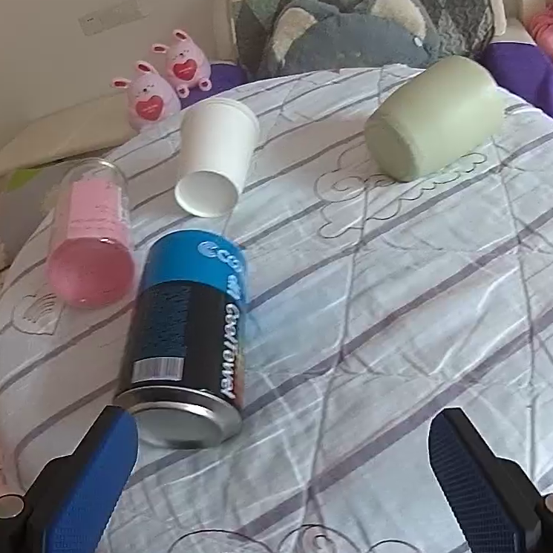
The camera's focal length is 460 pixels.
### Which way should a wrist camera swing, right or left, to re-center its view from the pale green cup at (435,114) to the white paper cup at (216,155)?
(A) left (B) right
A

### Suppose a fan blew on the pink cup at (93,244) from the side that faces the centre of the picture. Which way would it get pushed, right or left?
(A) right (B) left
B

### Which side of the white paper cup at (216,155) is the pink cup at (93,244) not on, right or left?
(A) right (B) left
A

